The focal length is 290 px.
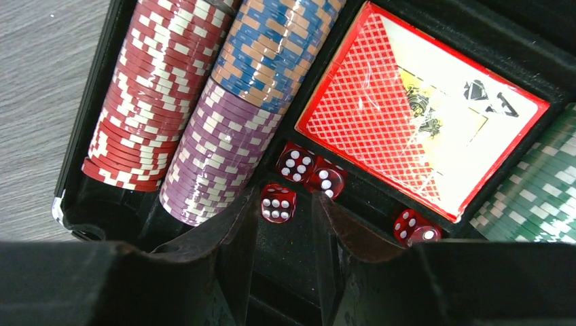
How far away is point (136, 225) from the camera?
182 mm

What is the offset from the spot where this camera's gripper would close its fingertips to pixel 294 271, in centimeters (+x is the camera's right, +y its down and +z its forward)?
(0.6, 5.2, 3.7)

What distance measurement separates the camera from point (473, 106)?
0.128 metres

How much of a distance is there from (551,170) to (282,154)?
11.6 cm

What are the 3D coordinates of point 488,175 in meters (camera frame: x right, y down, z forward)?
(0.092, 0.005, 0.135)

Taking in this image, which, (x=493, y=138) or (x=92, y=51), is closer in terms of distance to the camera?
(x=493, y=138)

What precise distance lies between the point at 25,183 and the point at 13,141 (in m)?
0.030

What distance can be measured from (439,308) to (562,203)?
5.02 inches

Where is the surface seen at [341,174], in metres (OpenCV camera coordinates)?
(0.026, 0.006, 0.149)

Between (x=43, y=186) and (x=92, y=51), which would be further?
(x=43, y=186)

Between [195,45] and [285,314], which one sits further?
[285,314]

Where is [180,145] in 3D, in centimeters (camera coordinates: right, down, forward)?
(-5.3, -0.9, 14.2)

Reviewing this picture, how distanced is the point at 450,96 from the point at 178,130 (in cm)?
13.0

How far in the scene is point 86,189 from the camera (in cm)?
17.5

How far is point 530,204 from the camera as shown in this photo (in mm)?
123

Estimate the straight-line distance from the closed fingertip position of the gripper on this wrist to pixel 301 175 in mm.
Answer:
14

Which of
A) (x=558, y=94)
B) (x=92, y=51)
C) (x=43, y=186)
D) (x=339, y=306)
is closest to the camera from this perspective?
(x=339, y=306)

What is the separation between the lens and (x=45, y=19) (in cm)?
17.9

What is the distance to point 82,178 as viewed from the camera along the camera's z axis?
170mm

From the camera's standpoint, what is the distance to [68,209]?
0.170 m

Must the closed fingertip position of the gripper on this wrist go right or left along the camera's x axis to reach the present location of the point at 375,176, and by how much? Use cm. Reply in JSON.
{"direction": "right", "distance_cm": 4.5}

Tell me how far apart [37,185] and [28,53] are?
0.090 metres

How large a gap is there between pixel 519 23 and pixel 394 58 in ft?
0.148

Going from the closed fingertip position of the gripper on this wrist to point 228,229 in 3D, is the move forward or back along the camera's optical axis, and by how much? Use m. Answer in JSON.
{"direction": "back", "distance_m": 0.057}

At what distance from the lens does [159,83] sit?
0.427ft

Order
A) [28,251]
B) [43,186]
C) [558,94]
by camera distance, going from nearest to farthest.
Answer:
[28,251]
[558,94]
[43,186]

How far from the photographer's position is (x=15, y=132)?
0.662 ft
